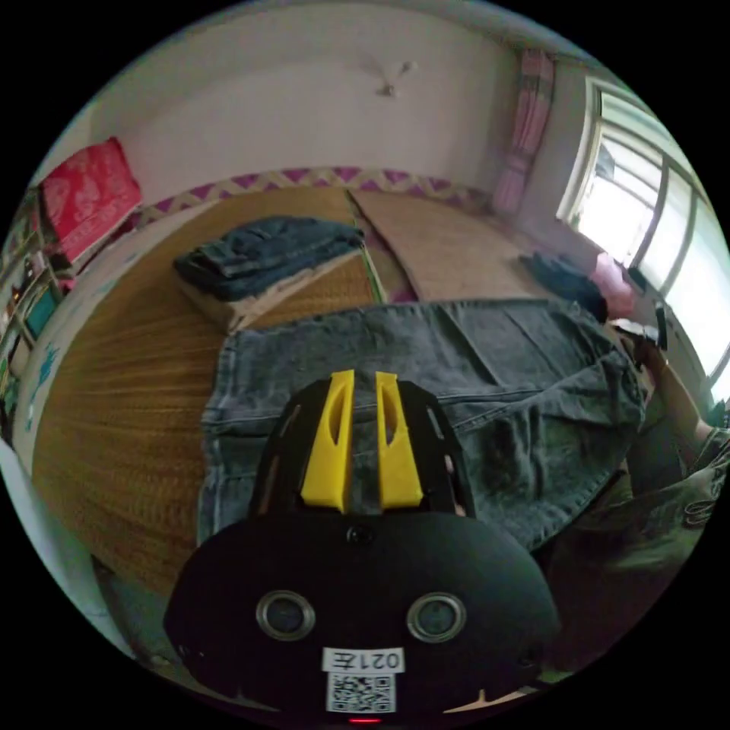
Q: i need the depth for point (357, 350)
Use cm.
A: 33.3 cm
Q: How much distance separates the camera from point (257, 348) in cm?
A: 30.6 cm
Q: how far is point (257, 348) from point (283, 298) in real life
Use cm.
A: 13.0 cm
